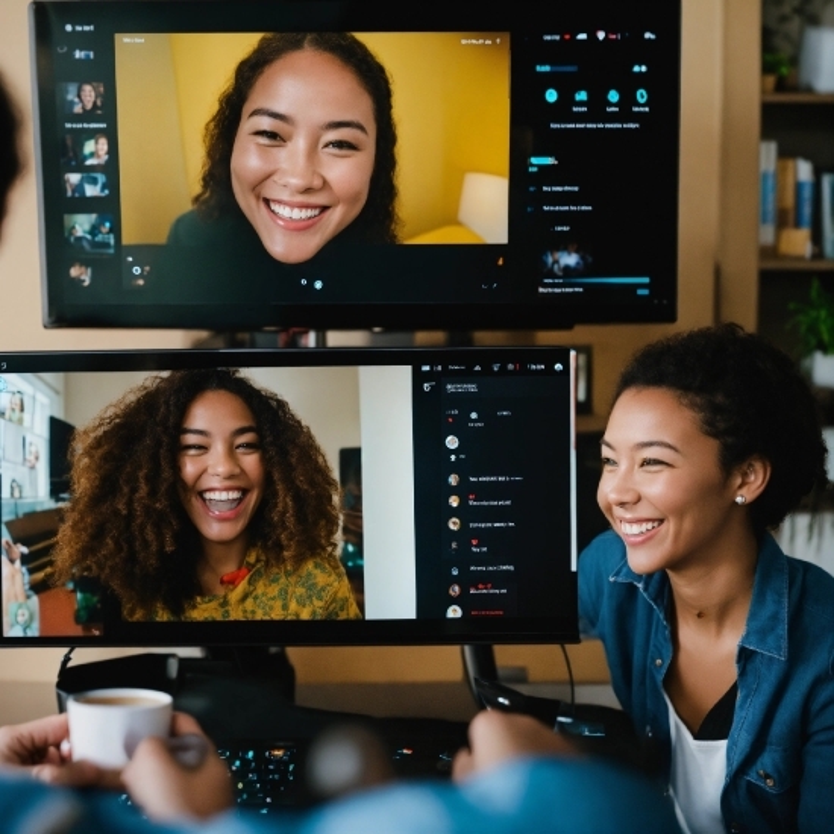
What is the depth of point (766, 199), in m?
2.11
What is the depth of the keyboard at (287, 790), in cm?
102.1
